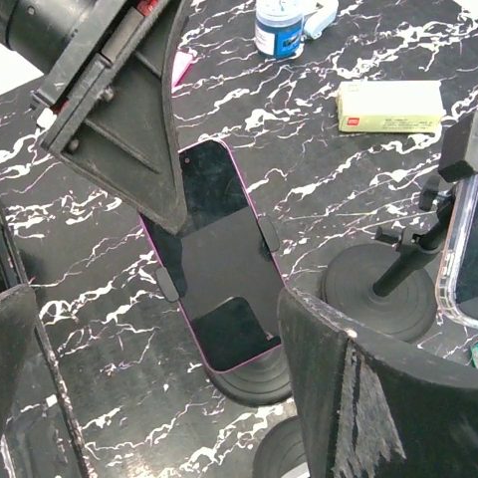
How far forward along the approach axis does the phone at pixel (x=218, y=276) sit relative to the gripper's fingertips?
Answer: 8.2 cm
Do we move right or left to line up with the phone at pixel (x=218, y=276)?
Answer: right
